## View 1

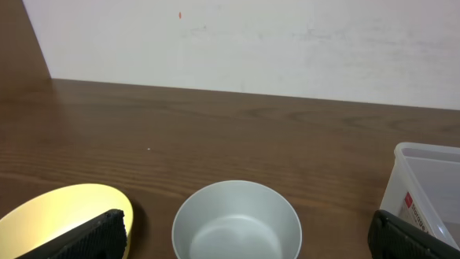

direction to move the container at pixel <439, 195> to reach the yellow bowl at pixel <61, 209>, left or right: left
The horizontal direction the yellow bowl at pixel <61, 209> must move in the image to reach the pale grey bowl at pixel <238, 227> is right.
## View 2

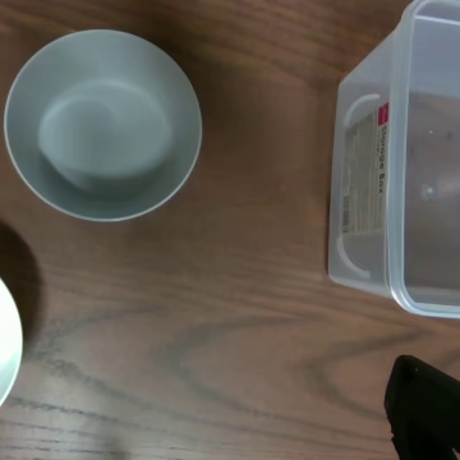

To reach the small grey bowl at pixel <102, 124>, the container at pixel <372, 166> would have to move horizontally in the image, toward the left.
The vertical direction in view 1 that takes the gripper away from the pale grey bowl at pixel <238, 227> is up.
